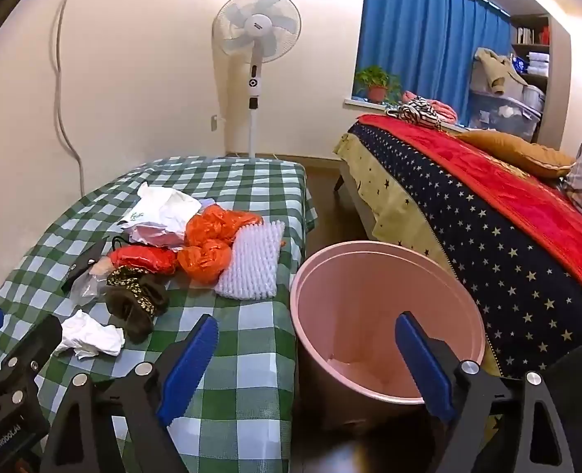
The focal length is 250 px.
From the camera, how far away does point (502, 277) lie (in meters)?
0.22

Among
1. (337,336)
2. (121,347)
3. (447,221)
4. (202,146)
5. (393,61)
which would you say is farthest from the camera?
(393,61)

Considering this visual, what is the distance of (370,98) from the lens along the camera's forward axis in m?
1.62

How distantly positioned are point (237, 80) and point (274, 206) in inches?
53.53

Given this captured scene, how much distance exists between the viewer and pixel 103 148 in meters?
0.46

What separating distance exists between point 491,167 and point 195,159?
69.1 cm

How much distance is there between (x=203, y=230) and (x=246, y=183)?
23.9 centimetres

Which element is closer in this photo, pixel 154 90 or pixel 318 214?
pixel 154 90

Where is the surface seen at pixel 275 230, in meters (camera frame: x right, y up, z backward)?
(-0.017, 0.007, -0.280)

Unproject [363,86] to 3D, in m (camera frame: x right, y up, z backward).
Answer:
(0.513, 1.119, -1.587)

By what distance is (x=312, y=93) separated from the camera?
4.588 ft

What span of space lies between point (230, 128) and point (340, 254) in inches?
57.12

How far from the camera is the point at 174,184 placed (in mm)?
514

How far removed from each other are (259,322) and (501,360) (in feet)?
0.91

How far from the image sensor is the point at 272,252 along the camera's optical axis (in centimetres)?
26.1

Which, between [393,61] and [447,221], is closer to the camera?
[447,221]

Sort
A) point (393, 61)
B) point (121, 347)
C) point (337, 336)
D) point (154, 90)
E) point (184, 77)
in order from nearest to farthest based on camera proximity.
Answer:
point (121, 347), point (337, 336), point (154, 90), point (184, 77), point (393, 61)

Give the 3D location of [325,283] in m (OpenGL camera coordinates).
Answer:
(0.048, -0.066, -0.351)

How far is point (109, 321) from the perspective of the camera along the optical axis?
20.5 cm

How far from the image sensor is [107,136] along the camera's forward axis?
466mm

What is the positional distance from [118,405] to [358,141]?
1.04 metres

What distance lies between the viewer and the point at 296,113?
1467 millimetres

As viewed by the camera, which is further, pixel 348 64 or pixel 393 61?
pixel 393 61
